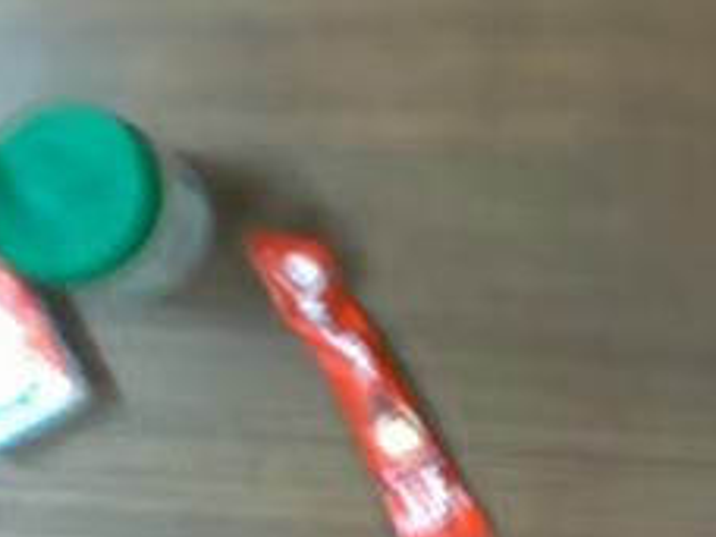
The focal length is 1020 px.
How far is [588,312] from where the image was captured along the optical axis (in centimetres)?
41.7

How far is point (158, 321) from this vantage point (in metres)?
0.444

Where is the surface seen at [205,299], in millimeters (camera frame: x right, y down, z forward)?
(-65, 12, 442)

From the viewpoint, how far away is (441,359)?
424 mm

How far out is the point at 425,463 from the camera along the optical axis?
0.409 metres

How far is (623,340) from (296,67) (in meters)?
0.180

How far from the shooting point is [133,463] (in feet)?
1.445

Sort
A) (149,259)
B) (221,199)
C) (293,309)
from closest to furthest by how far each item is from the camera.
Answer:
(149,259) → (293,309) → (221,199)

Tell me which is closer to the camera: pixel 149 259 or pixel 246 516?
pixel 149 259

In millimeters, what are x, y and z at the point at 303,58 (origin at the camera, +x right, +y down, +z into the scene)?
(-24, -94, 445)

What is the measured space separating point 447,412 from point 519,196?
3.68 inches

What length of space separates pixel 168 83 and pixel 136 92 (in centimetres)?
1.5

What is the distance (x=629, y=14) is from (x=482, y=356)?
15.7 cm

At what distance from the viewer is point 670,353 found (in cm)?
41.1

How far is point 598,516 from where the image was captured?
41.0cm

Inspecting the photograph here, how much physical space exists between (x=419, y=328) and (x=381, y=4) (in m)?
0.142

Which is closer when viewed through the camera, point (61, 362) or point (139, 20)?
point (61, 362)

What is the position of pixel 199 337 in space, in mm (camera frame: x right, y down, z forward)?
(-67, 28, 441)

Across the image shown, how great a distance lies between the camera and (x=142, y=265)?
1.242 feet

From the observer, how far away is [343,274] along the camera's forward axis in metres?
0.433

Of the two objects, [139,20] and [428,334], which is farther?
[139,20]

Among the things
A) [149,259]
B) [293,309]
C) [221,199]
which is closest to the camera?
[149,259]

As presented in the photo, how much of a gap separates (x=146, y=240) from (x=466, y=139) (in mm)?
146
